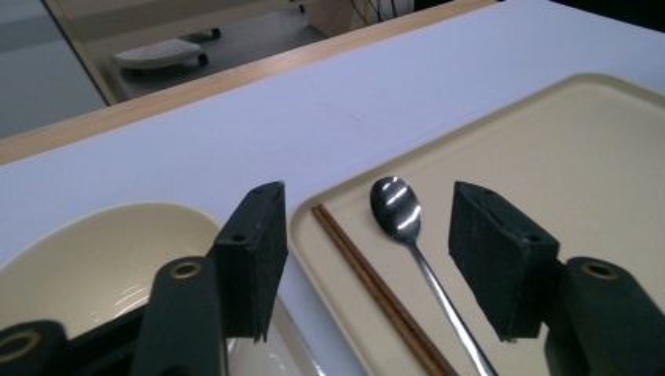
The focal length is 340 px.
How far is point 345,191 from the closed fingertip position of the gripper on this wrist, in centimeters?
15.6

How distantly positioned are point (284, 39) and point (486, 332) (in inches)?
77.55

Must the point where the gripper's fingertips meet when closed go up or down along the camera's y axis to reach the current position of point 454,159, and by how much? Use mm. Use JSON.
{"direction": "up", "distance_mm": 33}

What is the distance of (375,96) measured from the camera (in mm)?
370

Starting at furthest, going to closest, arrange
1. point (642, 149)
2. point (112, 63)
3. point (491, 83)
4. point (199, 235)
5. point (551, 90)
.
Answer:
point (112, 63) → point (491, 83) → point (551, 90) → point (642, 149) → point (199, 235)

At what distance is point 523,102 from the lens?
0.336m

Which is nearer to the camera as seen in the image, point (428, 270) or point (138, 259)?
point (138, 259)

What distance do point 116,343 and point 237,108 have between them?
13.10 inches

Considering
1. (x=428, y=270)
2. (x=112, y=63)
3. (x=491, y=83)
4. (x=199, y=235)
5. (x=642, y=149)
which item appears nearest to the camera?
(x=199, y=235)

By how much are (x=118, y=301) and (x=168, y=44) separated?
1.799 m

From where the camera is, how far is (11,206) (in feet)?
0.925

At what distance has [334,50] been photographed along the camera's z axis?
1.643 feet

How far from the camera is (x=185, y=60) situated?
5.491ft

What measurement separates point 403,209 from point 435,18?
462mm

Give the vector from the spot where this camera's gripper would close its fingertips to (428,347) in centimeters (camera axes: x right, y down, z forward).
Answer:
(4.2, 7.8, 6.8)

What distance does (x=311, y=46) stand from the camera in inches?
20.36

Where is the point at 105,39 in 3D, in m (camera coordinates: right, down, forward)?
(-0.771, -0.503, 1.144)

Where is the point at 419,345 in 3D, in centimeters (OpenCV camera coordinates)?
(4.7, 8.6, 18.4)

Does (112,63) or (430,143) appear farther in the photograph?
(112,63)

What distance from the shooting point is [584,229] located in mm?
236

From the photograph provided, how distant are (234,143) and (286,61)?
213 mm

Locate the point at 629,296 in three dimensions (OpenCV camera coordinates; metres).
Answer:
(0.051, 0.019, 0.058)

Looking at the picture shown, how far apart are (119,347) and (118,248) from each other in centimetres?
15.0

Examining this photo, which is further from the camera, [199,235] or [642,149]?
[642,149]

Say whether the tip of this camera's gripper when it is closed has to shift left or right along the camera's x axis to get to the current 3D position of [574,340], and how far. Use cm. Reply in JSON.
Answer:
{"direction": "right", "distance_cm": 3.3}

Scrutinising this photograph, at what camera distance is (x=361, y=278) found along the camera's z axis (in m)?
0.215

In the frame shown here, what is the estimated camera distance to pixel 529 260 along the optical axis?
69 mm
